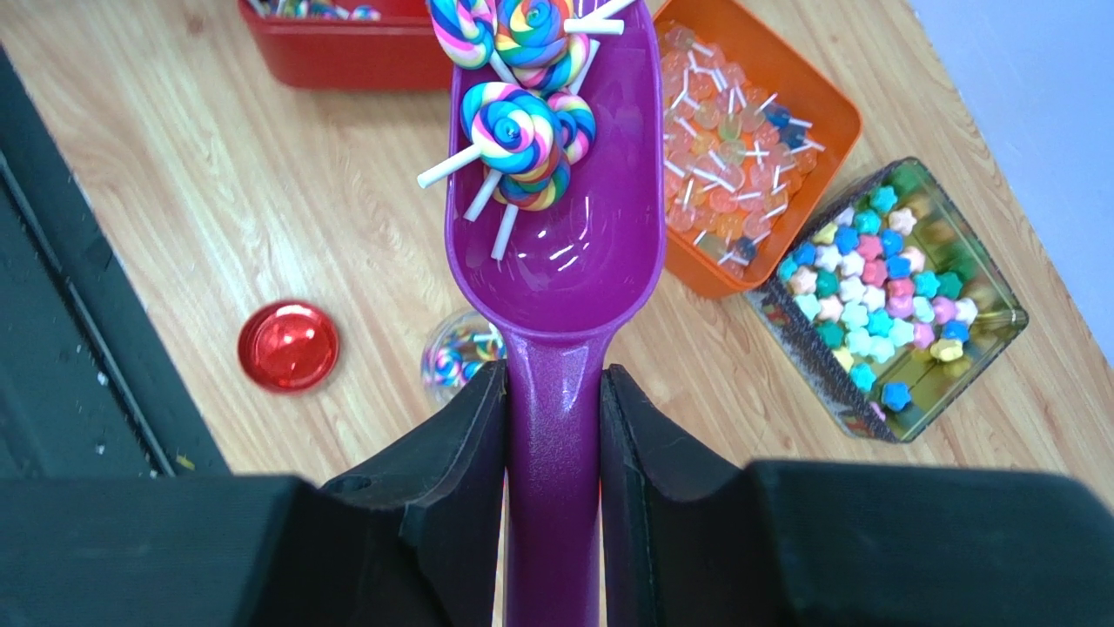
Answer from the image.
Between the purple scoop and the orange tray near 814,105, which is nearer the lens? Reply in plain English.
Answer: Of the orange tray near 814,105 and the purple scoop, the one in front from the camera's view is the purple scoop.
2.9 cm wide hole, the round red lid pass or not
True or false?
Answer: false
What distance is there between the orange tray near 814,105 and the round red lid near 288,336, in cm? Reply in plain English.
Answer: As the crow flies, the orange tray near 814,105 to the round red lid near 288,336 is 44.9 cm.
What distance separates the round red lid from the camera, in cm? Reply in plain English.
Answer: The round red lid lies at roughly 38.6 cm from the camera.
